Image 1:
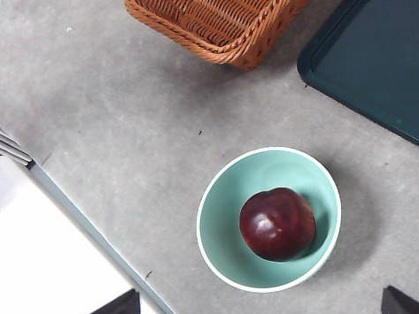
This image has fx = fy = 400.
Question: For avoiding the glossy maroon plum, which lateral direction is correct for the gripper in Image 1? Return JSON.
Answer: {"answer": "left"}

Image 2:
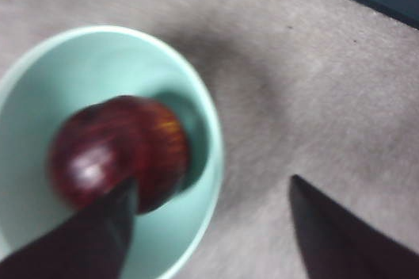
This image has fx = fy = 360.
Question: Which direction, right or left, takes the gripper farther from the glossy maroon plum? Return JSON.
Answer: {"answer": "right"}

